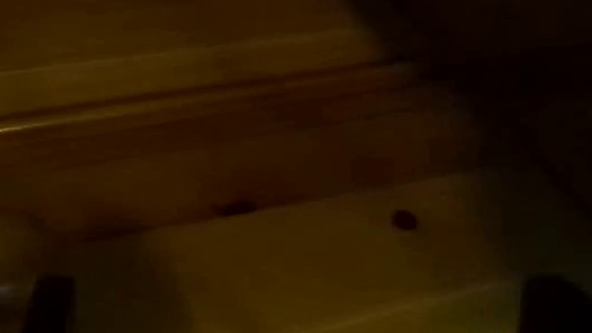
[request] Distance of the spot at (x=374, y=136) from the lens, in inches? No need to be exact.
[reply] Its depth is about 16 in.
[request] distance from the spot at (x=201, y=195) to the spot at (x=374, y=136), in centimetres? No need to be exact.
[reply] Straight line: 10 cm.
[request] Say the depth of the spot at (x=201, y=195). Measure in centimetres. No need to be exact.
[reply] I'd estimate 35 cm.
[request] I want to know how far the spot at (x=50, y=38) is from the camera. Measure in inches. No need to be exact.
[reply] The spot at (x=50, y=38) sits about 16 in away.
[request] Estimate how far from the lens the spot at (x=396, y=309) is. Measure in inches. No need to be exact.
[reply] Estimated at 13 in.
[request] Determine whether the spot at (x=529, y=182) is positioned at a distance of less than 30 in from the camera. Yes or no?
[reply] Yes
